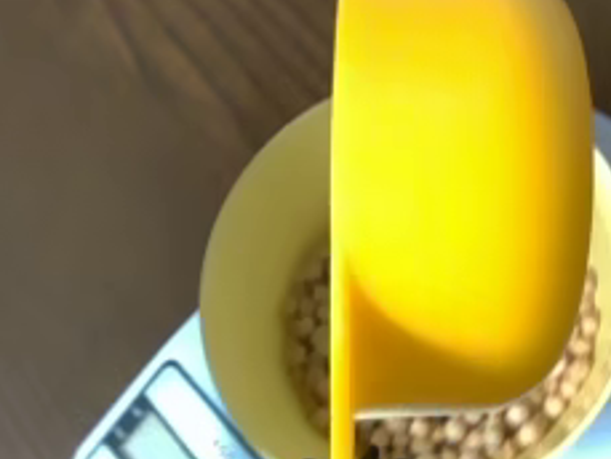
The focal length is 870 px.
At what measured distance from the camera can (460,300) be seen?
0.335 ft

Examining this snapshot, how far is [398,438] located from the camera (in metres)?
0.248

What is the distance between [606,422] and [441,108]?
17.0 cm

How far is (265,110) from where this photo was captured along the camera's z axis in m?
0.365

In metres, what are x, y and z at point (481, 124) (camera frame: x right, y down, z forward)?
(0.021, -0.012, 0.102)

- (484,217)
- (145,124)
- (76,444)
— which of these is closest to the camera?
(484,217)

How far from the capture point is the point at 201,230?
0.355 meters

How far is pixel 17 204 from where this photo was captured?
395 mm

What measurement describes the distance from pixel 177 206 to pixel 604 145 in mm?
175

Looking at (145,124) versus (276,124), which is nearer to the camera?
(276,124)

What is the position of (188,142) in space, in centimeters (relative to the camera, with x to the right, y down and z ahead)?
(-5.0, -3.7, 37.3)

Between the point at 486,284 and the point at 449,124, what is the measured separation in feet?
0.064

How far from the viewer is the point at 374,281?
0.101 m

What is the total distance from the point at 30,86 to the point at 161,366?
0.575 ft

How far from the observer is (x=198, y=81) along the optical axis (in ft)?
1.255

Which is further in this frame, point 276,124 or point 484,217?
point 276,124

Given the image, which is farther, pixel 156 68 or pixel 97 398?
pixel 156 68

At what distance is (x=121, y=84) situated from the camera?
1.304 feet

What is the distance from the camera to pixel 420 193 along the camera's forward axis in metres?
0.101

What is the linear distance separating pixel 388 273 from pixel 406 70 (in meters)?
0.024

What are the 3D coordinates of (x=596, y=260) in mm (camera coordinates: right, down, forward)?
(83, 9, 245)

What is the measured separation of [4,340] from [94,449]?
0.081m

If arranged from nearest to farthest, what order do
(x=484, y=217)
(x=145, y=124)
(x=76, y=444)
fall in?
(x=484, y=217) → (x=76, y=444) → (x=145, y=124)
